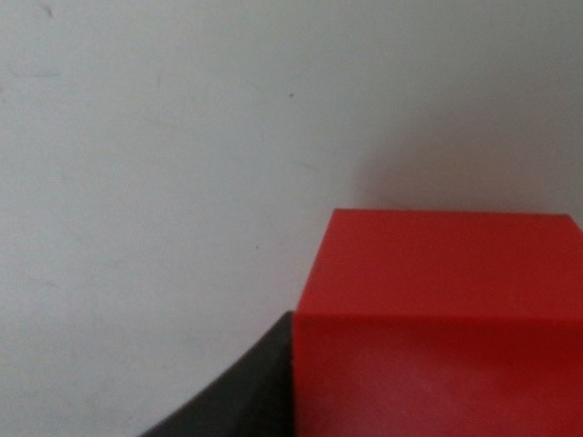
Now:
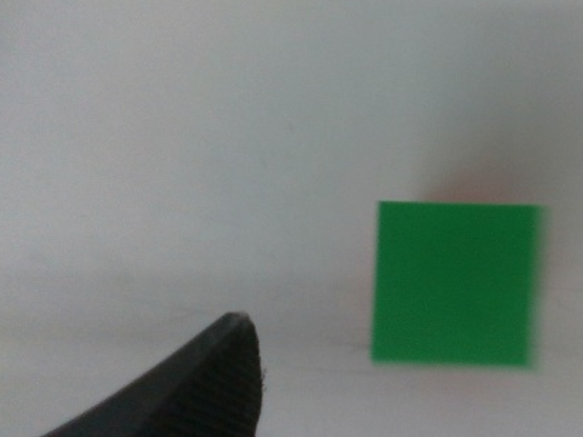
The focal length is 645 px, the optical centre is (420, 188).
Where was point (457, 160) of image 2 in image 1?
[438, 58]
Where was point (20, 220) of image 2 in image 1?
out of view
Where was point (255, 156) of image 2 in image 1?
out of view
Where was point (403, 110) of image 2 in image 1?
out of view
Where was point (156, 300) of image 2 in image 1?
out of view
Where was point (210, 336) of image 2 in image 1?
on the gripper
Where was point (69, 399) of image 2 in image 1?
out of view
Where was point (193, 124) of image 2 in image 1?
out of view
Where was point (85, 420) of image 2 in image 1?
on the gripper
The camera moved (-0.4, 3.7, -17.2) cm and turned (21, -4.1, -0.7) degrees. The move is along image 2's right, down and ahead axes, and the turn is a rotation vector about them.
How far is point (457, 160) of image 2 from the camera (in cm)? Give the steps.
In image 1: (438, 58)
Lens distortion: small
With the camera's turn undone = (438, 58) rotated by (-21, 4.1, 0.7) degrees = (485, 298)
Disparity in y = 298 - 160 = 138 px
Pixels from centre = 298 - 188 = 110 px
Depth = (focal length * move down - pixels from centre * move ahead) / disparity = (645 * 3.7 - 110 * (-17.2)) / 138 = (2386.5 - (-1892)) / 138 = 4278.5 / 138 = 31.0 cm
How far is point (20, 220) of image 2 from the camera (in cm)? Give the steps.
In image 1: out of view, so can't triangulate
Estimated depth ≈ 32.0 cm
